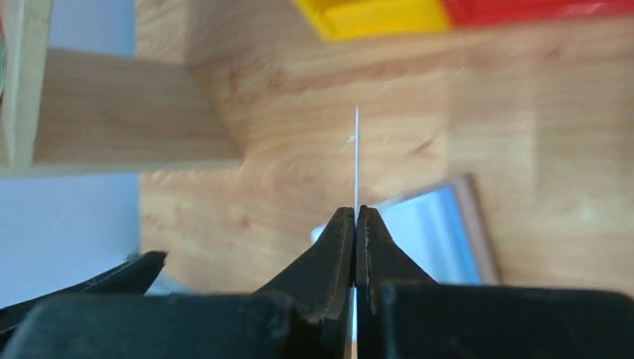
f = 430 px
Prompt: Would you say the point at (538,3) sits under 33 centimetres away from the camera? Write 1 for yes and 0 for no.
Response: 1

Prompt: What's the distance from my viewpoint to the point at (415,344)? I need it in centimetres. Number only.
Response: 3

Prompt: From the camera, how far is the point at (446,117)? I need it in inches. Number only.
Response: 12

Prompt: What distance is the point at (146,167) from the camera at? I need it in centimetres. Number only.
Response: 44

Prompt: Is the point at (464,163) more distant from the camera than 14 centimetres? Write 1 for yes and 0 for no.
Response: 1

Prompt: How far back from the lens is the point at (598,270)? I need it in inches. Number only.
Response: 9

